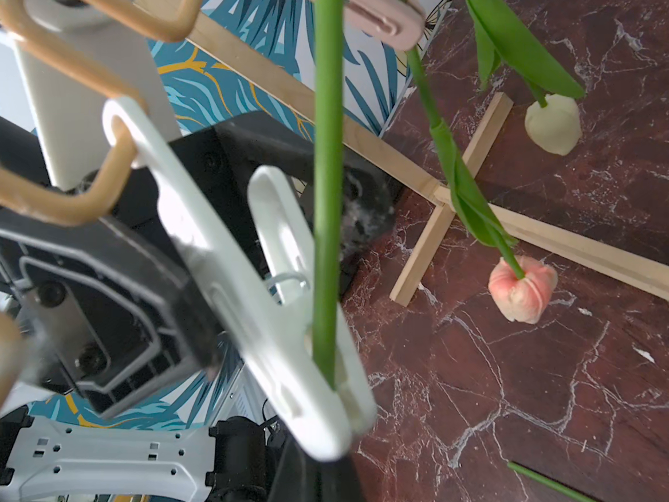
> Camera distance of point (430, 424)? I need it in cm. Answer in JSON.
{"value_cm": 42.7}
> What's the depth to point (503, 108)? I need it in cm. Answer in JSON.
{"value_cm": 47.9}
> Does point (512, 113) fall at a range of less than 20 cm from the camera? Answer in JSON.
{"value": false}
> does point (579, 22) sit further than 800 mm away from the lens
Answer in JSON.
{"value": false}
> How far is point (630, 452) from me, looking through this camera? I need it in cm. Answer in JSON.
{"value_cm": 29.7}
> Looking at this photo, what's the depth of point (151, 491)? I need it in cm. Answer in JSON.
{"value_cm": 41.3}
